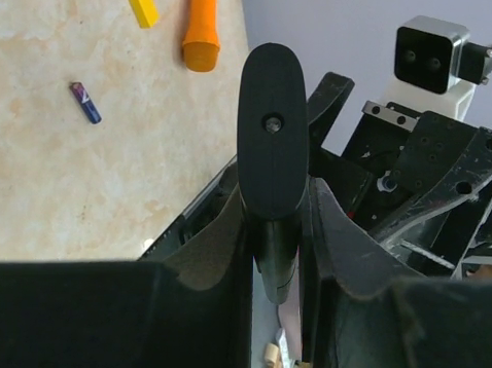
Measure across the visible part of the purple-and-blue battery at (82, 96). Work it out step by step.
Physical size ≈ 4.4 cm
Endpoints: (74, 82), (97, 122)
Apparent size = √((97 − 74)² + (122 − 82)²) = 46 px
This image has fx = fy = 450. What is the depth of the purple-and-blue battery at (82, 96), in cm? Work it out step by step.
Distance from the camera = focal length × physical size ÷ apparent size = 450 × 4.4 ÷ 46 = 43.0 cm
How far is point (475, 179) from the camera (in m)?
0.23
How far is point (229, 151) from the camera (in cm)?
73.8
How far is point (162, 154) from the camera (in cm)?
54.7
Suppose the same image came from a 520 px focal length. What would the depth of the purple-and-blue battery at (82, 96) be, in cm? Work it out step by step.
Distance from the camera = focal length × physical size ÷ apparent size = 520 × 4.4 ÷ 46 = 49.7 cm
